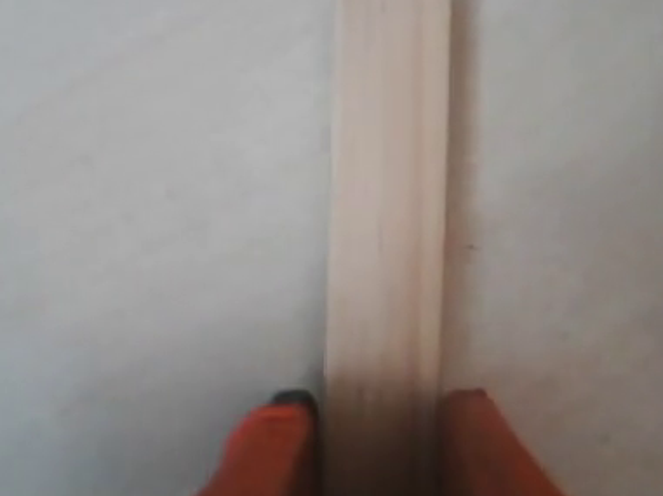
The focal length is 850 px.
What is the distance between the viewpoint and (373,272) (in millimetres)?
118

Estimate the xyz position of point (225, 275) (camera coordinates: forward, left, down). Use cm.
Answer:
(13.3, 1.6, 0.4)

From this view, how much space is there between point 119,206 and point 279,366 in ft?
0.11

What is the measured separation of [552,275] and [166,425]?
0.211ft

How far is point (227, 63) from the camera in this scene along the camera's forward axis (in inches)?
5.40

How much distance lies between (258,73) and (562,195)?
53 mm

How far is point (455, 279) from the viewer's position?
0.442 feet

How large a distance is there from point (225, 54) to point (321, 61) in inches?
0.60

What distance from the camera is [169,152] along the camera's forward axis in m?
0.14

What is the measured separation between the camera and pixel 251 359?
13.2 centimetres

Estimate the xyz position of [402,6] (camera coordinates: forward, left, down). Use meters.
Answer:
(0.124, -0.010, -0.035)

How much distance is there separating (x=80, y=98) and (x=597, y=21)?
85 millimetres

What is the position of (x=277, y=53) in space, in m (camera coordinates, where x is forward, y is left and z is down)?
(0.138, 0.009, -0.031)

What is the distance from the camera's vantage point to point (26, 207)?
0.434 ft

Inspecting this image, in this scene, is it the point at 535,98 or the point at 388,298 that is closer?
the point at 388,298

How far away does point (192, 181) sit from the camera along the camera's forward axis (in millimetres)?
135

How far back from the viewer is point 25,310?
0.428 feet

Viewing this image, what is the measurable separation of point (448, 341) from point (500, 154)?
3.2 centimetres

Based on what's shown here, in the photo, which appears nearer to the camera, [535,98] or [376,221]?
[376,221]

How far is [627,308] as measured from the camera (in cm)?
13.7
